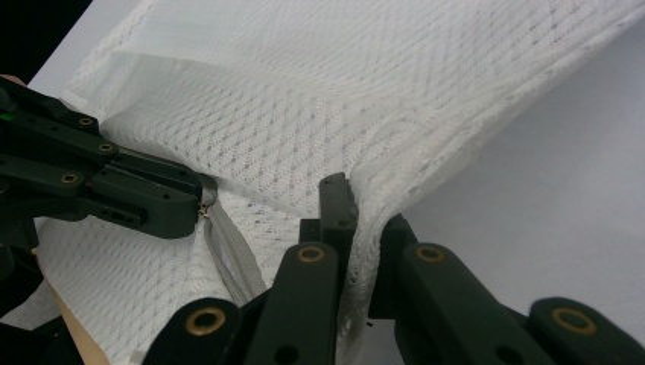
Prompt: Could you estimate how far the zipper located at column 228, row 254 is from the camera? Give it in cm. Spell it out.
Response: Fifteen centimetres.

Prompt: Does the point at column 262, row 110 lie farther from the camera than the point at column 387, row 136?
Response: Yes.

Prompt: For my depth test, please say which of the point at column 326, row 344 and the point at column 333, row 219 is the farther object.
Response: The point at column 333, row 219.

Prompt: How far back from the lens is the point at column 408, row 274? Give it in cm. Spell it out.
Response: Seven centimetres.

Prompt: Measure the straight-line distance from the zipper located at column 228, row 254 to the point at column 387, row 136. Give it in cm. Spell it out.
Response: Nine centimetres.

